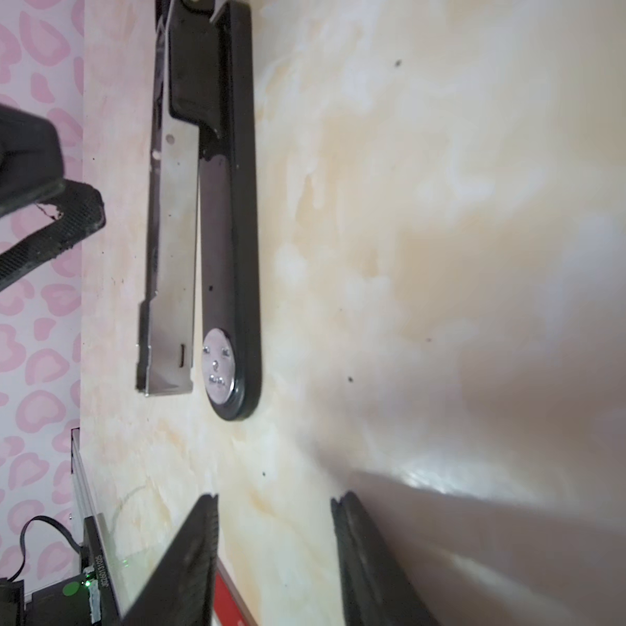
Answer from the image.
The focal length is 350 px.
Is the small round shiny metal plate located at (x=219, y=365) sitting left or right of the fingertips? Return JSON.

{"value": "left"}

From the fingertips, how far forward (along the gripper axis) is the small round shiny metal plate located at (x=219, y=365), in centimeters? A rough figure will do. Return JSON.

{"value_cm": 5}

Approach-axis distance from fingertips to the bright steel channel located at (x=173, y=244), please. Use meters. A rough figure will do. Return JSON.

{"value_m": 0.09}

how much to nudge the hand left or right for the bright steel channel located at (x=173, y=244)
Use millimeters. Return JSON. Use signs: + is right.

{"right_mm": -43}

